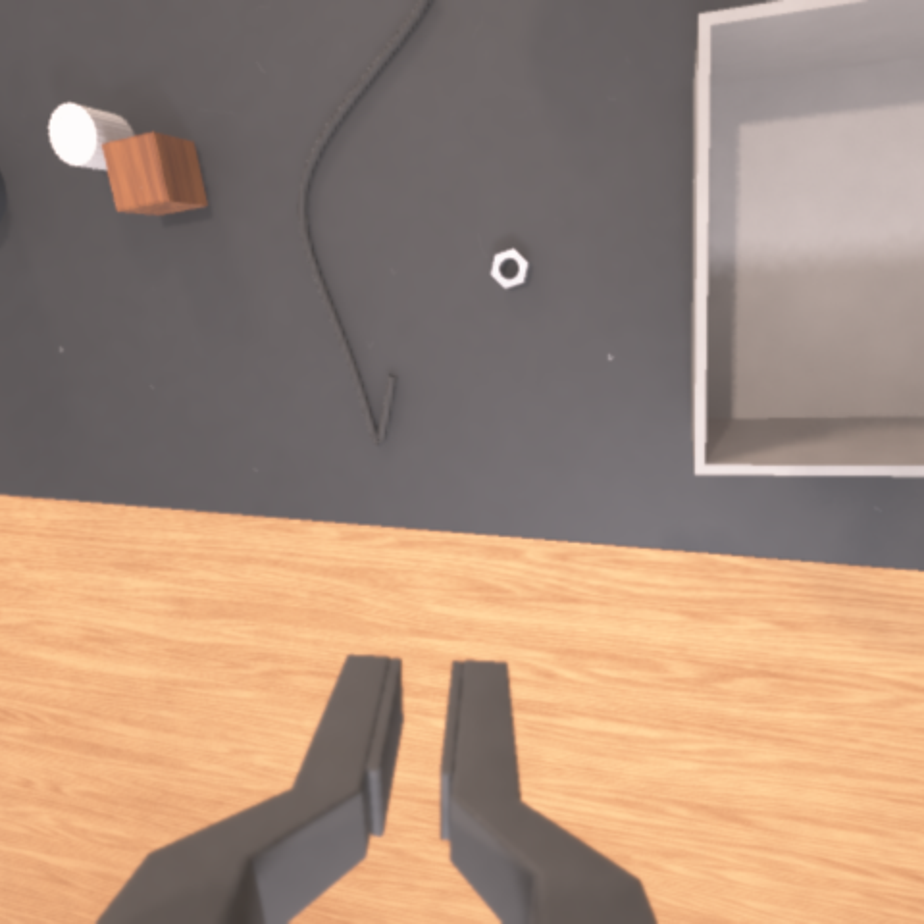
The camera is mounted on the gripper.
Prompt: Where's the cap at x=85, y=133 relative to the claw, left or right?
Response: left

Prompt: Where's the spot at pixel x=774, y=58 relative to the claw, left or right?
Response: right

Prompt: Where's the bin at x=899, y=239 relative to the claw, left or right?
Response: right

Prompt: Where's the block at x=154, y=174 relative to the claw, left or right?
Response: left

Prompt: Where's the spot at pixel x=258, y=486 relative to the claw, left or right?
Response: left

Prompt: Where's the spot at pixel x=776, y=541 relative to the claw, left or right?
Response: right

